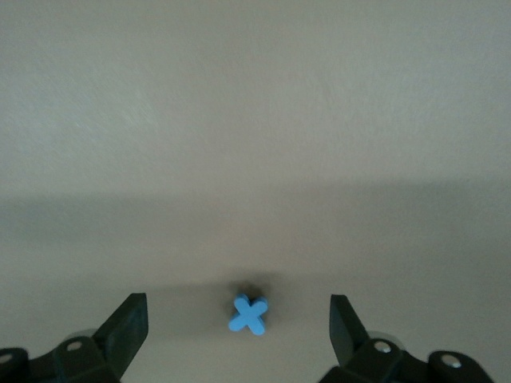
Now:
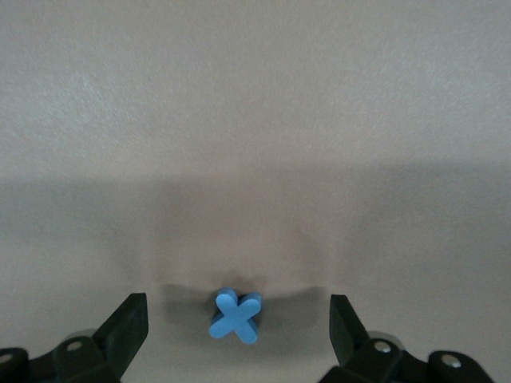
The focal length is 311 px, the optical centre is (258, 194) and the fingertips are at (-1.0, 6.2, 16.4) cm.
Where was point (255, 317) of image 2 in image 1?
[263, 315]
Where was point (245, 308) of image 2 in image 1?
[256, 308]
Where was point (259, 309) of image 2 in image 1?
[266, 308]
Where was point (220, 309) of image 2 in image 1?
[237, 309]
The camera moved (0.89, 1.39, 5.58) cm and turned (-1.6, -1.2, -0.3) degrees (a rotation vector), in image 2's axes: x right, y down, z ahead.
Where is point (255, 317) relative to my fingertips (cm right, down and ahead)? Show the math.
Same point in image 1: (263, 315)
Lens distortion: small
With the camera's turn undone = (263, 315) rotated by (1.6, 1.2, 0.3) degrees = (269, 305)
Shift in x = 269 - 255 = 14 px
Pixels from centre = 269 - 258 = 11 px
Depth = (focal length * move right - pixels from centre * move ahead) / shift = (311 * 0.89 - 11 * 5.58) / 14 = (276.79 - 61.38) / 14 = 215.41 / 14 = 15.4 cm
Right of the camera = (x - centre x) * depth / focal length = (255 - 258) * 15.4 / 311 = -0.1 cm
Down from the camera = (y - centre y) * depth / focal length = (317 - 194) * 15.4 / 311 = 6.1 cm
From the fingertips = (right, down, depth) - fingertips = (-0.1, 6.1, 15.4) - (-1.0, 6.2, 16.4) = (0.9, -0.1, -1.0) cm
If I closed now, would that point be between the fingertips? yes
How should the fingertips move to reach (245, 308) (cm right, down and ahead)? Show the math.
Same point in image 1: (256, 308)
Lens distortion: small
With the camera's turn undone = (256, 308) rotated by (1.6, 1.2, 0.3) degrees = (262, 298)
Shift in x = 262 - 245 = 17 px
Pixels from centre = 262 - 258 = 4 px
Depth = (focal length * move right - pixels from centre * move ahead) / shift = (311 * 0.89 - 4 * 5.58) / 17 = (276.79 - 22.32) / 17 = 254.47 / 17 = 15.0 cm
Right of the camera = (x - centre x) * depth / focal length = (245 - 258) * 15.0 / 311 = -0.6 cm
Down from the camera = (y - centre y) * depth / focal length = (308 - 194) * 15.0 / 311 = 5.5 cm
From the fingertips = (right, down, depth) - fingertips = (-0.6, 5.5, 15.0) - (-1.0, 6.2, 16.4) = (0.4, -0.7, -1.4) cm
If I closed now, would that point be between the fingertips? yes
